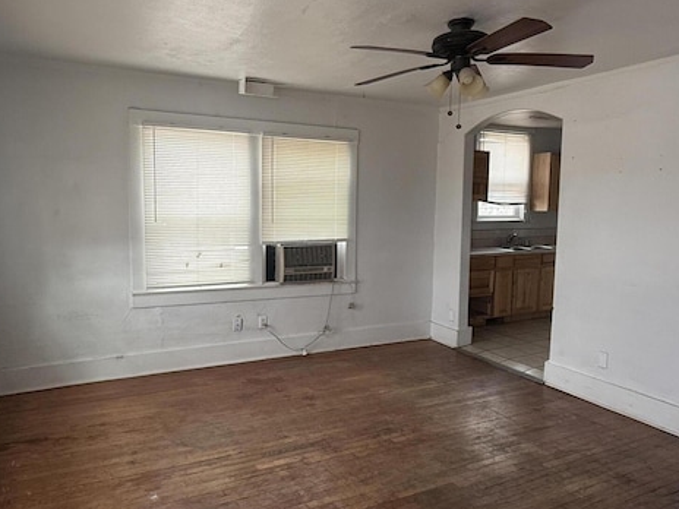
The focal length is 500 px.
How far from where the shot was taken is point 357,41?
309cm

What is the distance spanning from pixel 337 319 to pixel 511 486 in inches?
102

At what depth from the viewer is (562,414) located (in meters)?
3.63

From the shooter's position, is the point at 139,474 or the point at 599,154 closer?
the point at 139,474

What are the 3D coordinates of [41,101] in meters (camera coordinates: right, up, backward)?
(-2.21, 1.14, -3.68)

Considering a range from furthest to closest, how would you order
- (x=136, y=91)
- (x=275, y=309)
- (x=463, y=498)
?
(x=275, y=309) > (x=136, y=91) > (x=463, y=498)

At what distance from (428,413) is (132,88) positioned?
3371mm

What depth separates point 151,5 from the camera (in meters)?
2.52

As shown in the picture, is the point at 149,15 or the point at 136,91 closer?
the point at 149,15

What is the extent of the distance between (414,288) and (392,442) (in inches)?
96.9

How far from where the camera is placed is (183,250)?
426cm

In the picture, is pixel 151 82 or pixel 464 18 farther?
pixel 151 82

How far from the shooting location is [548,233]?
7223 millimetres

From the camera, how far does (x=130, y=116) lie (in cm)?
395

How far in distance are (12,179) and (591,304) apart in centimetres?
445

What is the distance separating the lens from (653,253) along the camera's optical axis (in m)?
3.47

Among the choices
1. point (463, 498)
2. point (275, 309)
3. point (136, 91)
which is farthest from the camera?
point (275, 309)

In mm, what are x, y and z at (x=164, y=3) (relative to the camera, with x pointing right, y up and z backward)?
(-883, 1265, -2501)

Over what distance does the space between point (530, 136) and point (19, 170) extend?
19.5 feet

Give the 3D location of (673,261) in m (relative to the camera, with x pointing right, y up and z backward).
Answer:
(2.21, -0.04, -3.35)

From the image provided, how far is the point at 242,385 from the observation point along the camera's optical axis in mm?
4041

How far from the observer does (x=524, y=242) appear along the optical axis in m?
7.01

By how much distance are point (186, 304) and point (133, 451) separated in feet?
5.03
